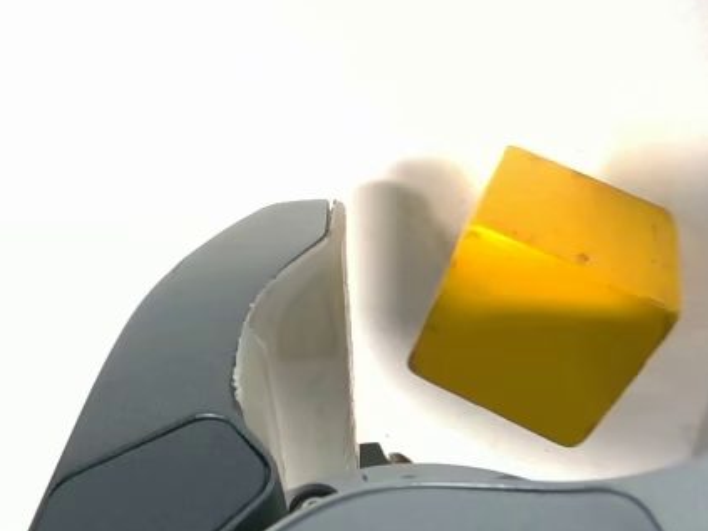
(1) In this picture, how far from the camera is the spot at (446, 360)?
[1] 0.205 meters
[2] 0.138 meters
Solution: [2] 0.138 meters
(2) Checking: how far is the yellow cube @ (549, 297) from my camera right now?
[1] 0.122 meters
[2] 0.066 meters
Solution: [1] 0.122 meters
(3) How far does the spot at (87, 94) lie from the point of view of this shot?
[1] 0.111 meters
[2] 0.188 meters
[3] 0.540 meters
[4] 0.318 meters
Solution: [2] 0.188 meters
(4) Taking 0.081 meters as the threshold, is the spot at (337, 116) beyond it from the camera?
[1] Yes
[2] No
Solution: [1] Yes
